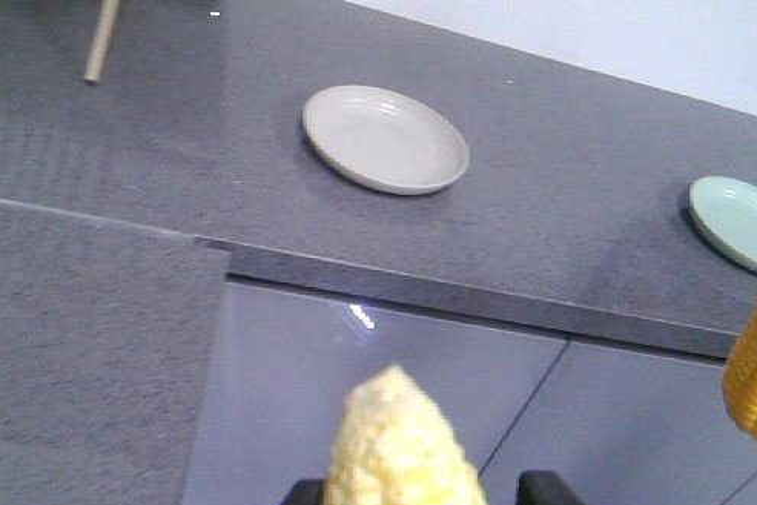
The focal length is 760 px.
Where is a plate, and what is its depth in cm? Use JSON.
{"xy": [376, 137], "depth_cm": 89.9}
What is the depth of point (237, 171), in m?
0.784
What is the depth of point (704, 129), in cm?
121.8
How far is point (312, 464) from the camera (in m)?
1.004
